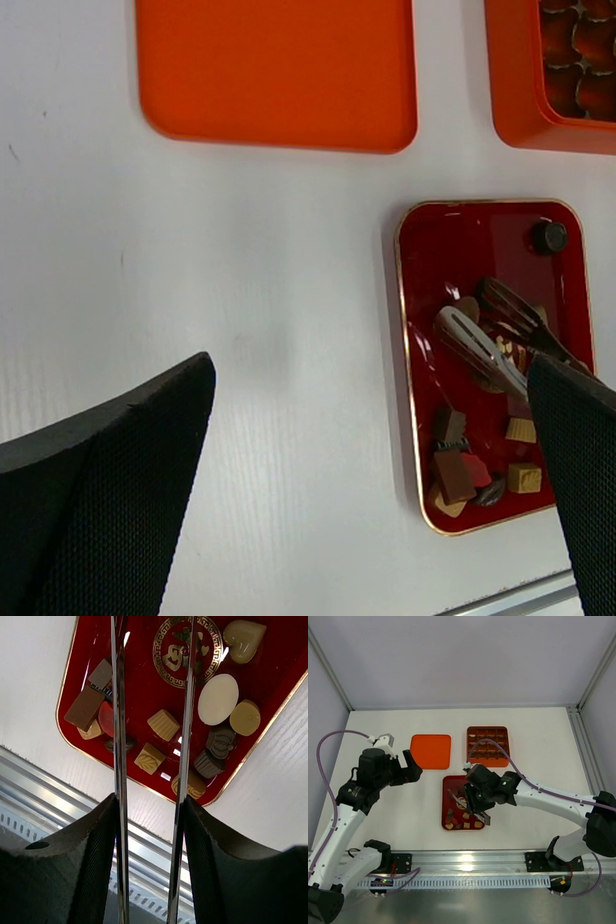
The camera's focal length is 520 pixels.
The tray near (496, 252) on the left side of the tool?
No.

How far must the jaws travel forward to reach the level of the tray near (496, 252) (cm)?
Around 20.7 centimeters forward.

